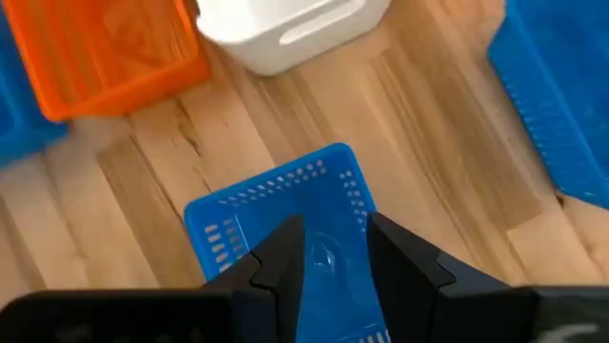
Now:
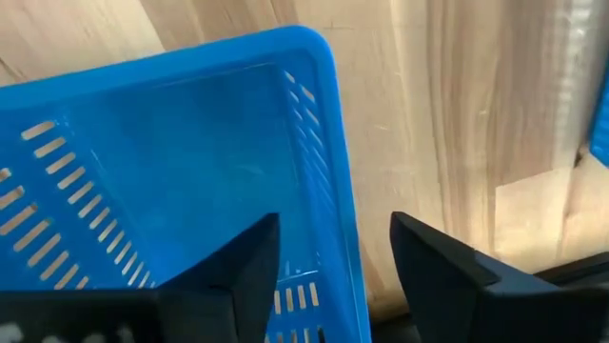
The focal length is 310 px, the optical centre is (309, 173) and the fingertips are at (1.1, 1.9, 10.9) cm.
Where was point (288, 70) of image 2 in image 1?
[339, 171]
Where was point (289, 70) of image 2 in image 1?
[339, 170]
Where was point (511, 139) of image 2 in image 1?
[496, 194]
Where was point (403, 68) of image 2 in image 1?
[403, 162]
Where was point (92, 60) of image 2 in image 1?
[244, 176]
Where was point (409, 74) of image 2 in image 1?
[407, 165]
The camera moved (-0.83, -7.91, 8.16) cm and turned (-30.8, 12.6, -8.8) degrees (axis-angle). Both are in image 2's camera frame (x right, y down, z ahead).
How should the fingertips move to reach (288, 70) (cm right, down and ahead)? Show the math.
Same point in image 1: (339, 171)
Lens distortion: small
Without the rotation = (339, 171) rotated by (30.8, -12.6, 8.8) degrees = (283, -15)
Parallax in y = -15 - 70 = -85 px
Pixels from centre = -15 - 173 = -188 px
Depth = (focal length × move down - pixels from centre × move ahead) / parallax = (310 × (-7.91) - (-188) × 8.16) / (-85) = (-2452.1 - (-1534.08)) / (-85) = -918.02 / (-85) = 10.8 cm
Right of the camera = (x - centre x) × depth / focal length = (288 - 309) × 10.8 / 310 = -0.7 cm
Down from the camera = (y - centre y) × depth / focal length = (70 - 173) × 10.8 / 310 = -3.6 cm
Offset = (right, down, depth) - fingertips = (-0.7, -3.6, 10.8) - (1.1, 1.9, 10.9) = (-1.8, -5.5, -0.1) cm
Between the fingers? no
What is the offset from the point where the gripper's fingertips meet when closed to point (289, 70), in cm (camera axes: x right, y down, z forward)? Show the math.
Same point in image 1: (339, 170)
Lens distortion: small
Without the rotation = (339, 170) rotated by (30.8, -12.6, 8.8) degrees = (283, -16)
Parallax in y = -16 - 70 = -86 px
Pixels from centre = -16 - 173 = -189 px
Depth = (focal length × move down - pixels from centre × move ahead) / parallax = (310 × (-7.91) - (-189) × 8.16) / (-86) = (-2452.1 - (-1542.24)) / (-86) = -909.86 / (-86) = 10.6 cm
Right of the camera = (x - centre x) × depth / focal length = (289 - 309) × 10.6 / 310 = -0.7 cm
Down from the camera = (y - centre y) × depth / focal length = (70 - 173) × 10.6 / 310 = -3.5 cm
Offset = (right, down, depth) - fingertips = (-0.7, -3.5, 10.6) - (1.1, 1.9, 10.9) = (-1.8, -5.4, -0.3) cm
Between the fingers? no
